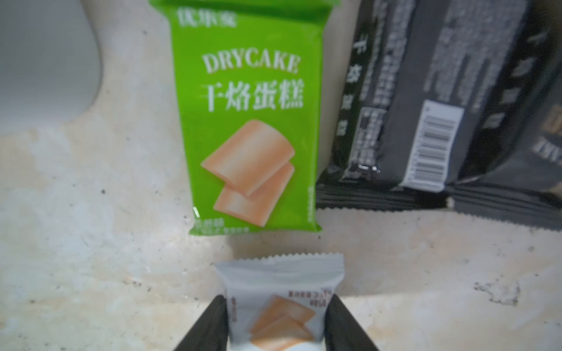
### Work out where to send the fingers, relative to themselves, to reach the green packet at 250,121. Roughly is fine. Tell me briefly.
0 inches to the left, 3 inches up and 0 inches back in the gripper frame.

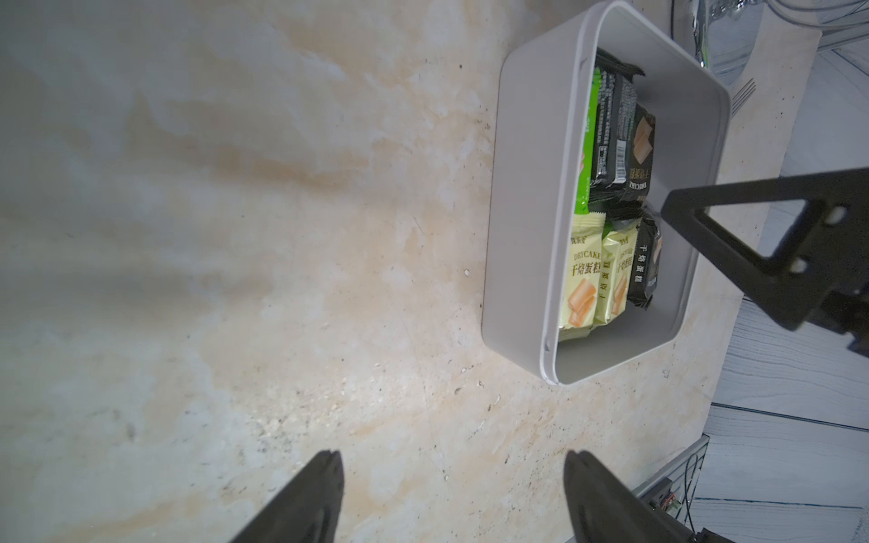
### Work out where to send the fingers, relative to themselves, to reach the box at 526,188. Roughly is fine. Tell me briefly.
2 inches to the right, 2 inches up and 4 inches forward in the gripper frame.

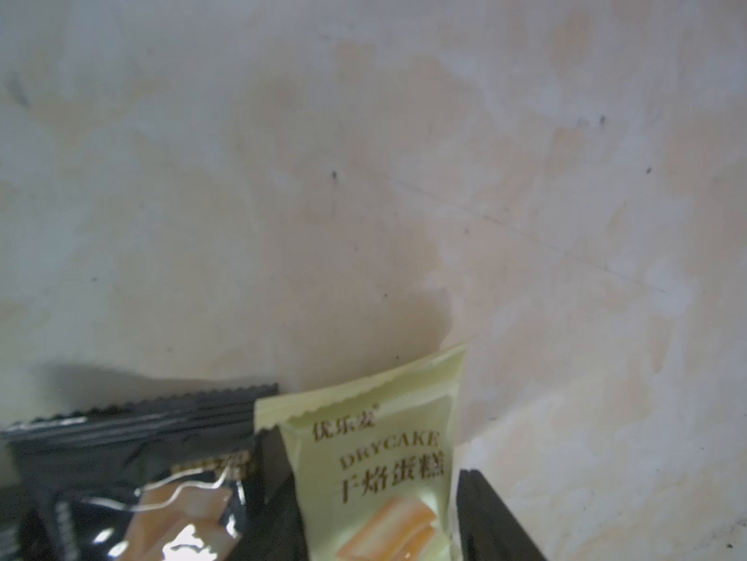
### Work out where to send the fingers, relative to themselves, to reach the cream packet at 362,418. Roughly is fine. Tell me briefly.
0 inches to the left, 1 inch up and 0 inches back in the gripper frame.

